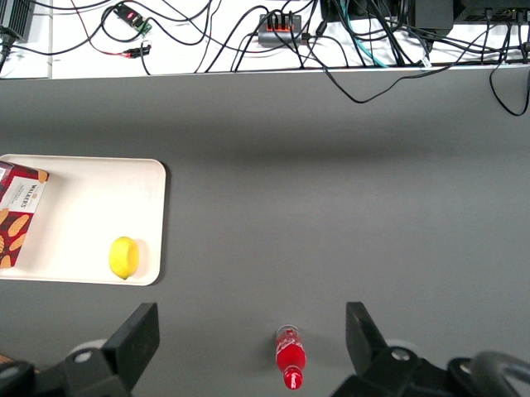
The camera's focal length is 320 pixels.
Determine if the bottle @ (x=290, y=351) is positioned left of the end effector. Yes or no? No.
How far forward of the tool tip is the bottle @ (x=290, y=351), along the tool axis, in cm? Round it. 34 cm.
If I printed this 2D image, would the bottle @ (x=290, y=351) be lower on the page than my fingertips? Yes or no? Yes.
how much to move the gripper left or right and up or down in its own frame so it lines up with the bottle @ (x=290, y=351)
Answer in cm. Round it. Right: 4 cm, down: 25 cm.
